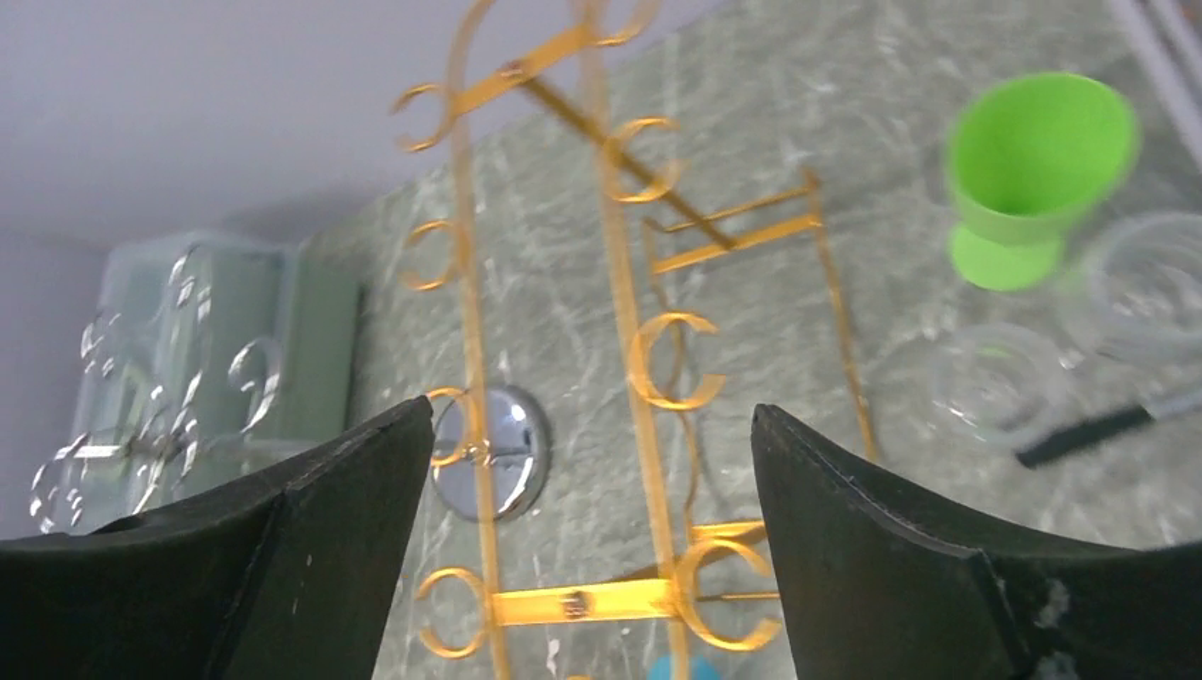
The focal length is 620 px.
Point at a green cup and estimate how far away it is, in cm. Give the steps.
Position in the image: (1045, 138)
Endpoints: (957, 122), (1083, 217)
Apparent size = sqrt((1083 - 957)^2 + (217 - 122)^2) = 158 px
Physical size ≈ 8.3 cm
Depth = focal length * physical size / apparent size = 620 * 8.3 / 158 = 32.6 cm
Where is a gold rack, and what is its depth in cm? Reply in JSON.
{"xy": [652, 594], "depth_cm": 20.5}
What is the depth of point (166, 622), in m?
0.062
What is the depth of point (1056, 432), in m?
0.428
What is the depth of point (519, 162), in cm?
71.9
